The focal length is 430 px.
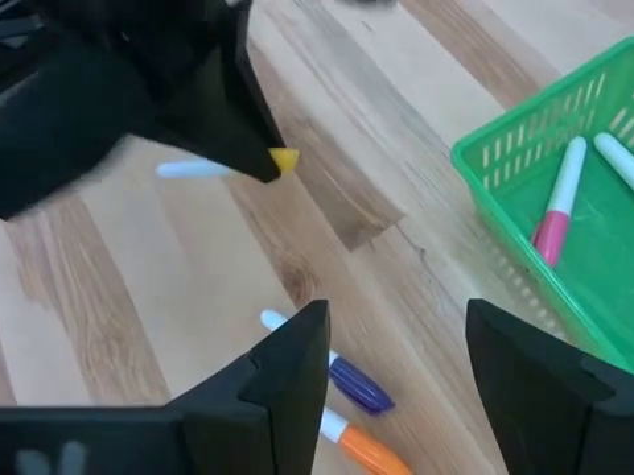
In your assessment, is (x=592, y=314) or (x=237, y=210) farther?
(x=237, y=210)

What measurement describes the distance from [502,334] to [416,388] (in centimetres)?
15.3

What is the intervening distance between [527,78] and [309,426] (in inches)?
10.40

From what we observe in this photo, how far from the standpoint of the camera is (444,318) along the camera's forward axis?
228 millimetres

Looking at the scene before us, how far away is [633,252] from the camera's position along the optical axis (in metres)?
0.211

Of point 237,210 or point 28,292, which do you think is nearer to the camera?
point 237,210

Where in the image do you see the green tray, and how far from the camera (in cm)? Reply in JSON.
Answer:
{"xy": [528, 126], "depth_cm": 20.6}

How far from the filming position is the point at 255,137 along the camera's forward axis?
211mm

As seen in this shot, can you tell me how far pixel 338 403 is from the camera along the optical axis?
228 mm

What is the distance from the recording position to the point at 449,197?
0.820 ft

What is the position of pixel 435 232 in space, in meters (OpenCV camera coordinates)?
(0.069, -0.003, 0.245)

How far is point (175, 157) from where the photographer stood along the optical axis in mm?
312

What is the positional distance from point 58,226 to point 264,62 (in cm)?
18.7

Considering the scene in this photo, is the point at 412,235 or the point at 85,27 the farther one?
the point at 412,235

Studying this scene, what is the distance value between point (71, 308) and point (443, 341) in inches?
9.26

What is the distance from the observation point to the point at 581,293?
0.696 feet

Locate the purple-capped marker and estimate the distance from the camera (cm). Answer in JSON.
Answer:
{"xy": [354, 380], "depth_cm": 21.9}

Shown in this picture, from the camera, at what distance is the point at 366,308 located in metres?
0.242

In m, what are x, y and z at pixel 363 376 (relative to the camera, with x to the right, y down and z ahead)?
(0.025, 0.072, 0.221)
